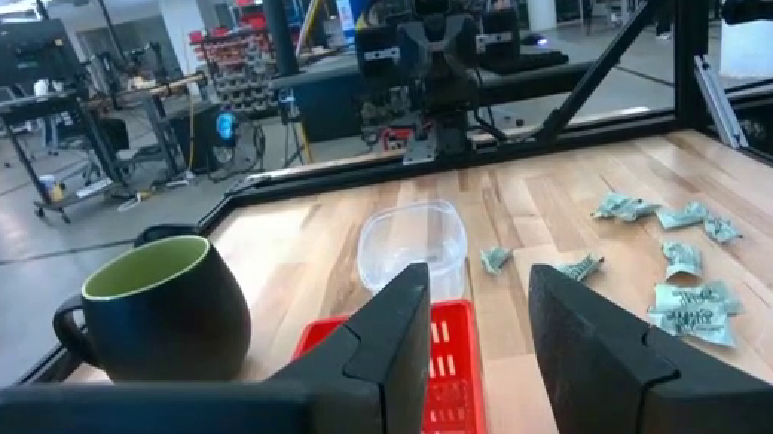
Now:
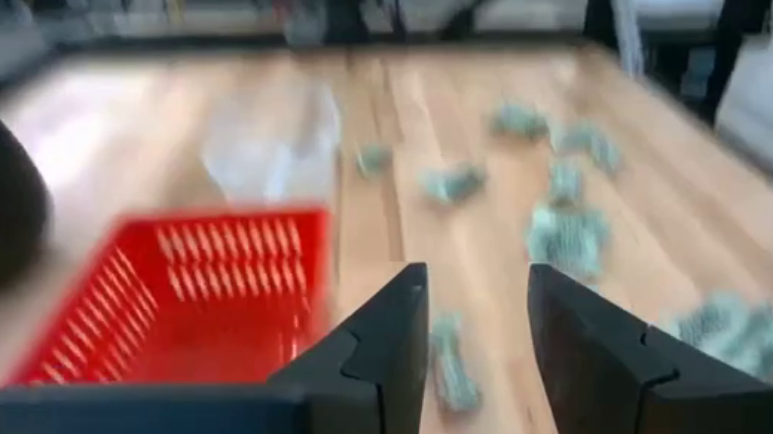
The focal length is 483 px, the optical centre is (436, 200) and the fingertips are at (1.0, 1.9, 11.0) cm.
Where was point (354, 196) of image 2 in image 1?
[484, 294]
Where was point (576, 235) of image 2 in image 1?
[701, 307]
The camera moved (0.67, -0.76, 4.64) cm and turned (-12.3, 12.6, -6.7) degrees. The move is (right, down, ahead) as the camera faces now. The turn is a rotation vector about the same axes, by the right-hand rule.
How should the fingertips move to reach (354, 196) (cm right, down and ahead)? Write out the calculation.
Match in image 1: (484, 294)
Lens distortion: small
Corrected for the turn = (484, 294) rotated by (12.3, -12.6, 6.7) degrees = (372, 188)
Parallax in x = 372 - 354 = 18 px
Pixels from centre = 372 - 436 = -64 px
Depth = (focal length * move right - pixels from centre * move ahead) / parallax = (483 * 0.67 - (-64) * 4.64) / 18 = (323.61 - (-296.96)) / 18 = 620.57 / 18 = 34.5 cm
Right of the camera = (x - centre x) * depth / focal length = (354 - 436) * 34.5 / 483 = -5.9 cm
Down from the camera = (y - centre y) * depth / focal length = (196 - 200) * 34.5 / 483 = -0.3 cm
From the fingertips = (right, down, depth) - fingertips = (-5.9, -0.3, 34.5) - (1.0, 1.9, 11.0) = (-6.9, -2.2, 23.5) cm
Would the fingertips close on that exact spot? no
